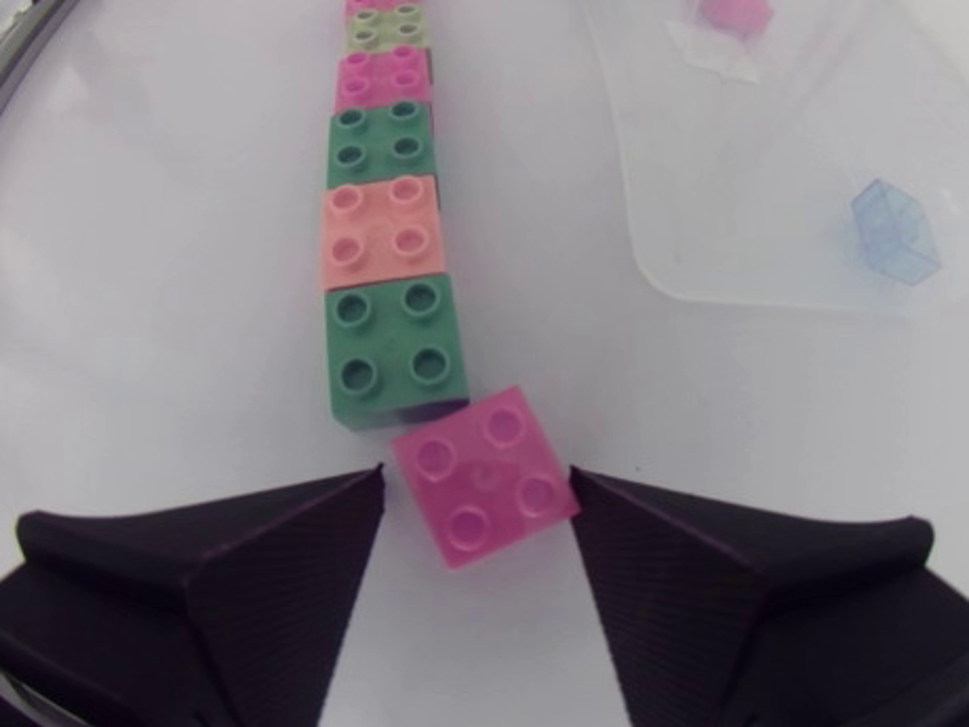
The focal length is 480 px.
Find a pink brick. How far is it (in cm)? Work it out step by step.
Pixel: (485, 477)
Edges: (420, 506), (548, 447)
Apparent size = √((548 − 420)² + (506 − 447)²) = 141 px
Actual size ≈ 3.4 cm
Depth = focal length × actual size ÷ apparent size = 480 × 3.4 ÷ 141 = 11.6 cm
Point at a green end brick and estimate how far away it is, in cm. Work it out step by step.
Pixel: (397, 359)
Edges: (329, 362), (459, 343)
Apparent size = √((459 − 329)² + (362 − 343)²) = 131 px
Actual size ≈ 3.0 cm
Depth = focal length × actual size ÷ apparent size = 480 × 3.0 ÷ 131 = 11.0 cm
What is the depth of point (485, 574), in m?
0.11
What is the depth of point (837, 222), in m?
0.15
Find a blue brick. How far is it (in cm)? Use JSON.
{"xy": [877, 209], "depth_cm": 13.2}
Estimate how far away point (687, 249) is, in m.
0.14
